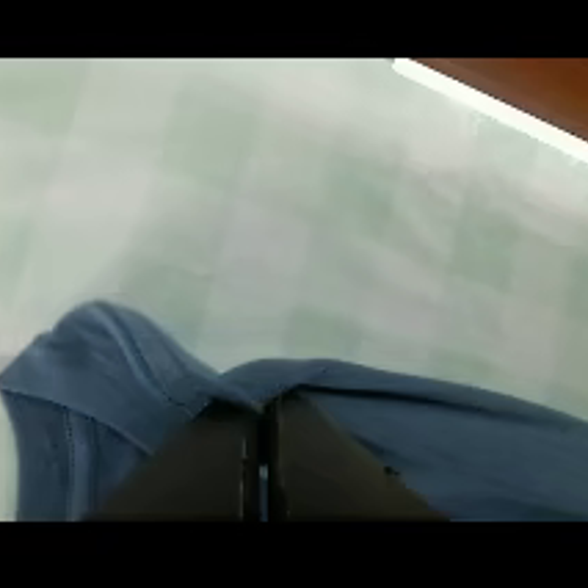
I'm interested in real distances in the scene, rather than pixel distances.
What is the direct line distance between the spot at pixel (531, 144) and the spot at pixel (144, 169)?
approx. 209 mm

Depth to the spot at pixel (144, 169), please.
approx. 291 mm

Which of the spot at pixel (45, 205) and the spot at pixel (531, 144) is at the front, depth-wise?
the spot at pixel (45, 205)

